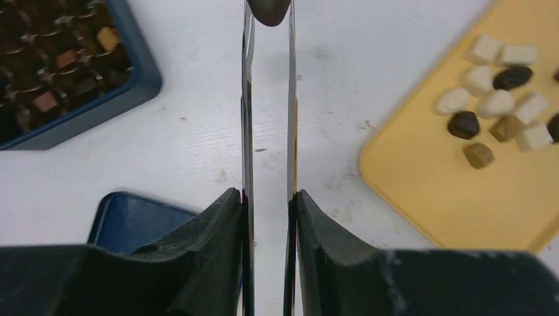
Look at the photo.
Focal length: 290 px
Query: If the photo were rotated 90 degrees clockwise, which would be further right: the chocolate at x=463, y=126 or the cream cube at x=482, y=54?
Result: the cream cube
Query: If the chocolate at x=463, y=126 were pushed directly toward the centre of the photo, which way would it move in the image, right or left?
Result: left
Query: If I crop the image to keep only what lies left of the gripper, will the chocolate at x=463, y=126 still be in the crop?
Result: no
Query: Would a rule saying the gripper must be to the right of the cream cube at x=482, y=54, in the camera's view, be satisfied?
Result: no
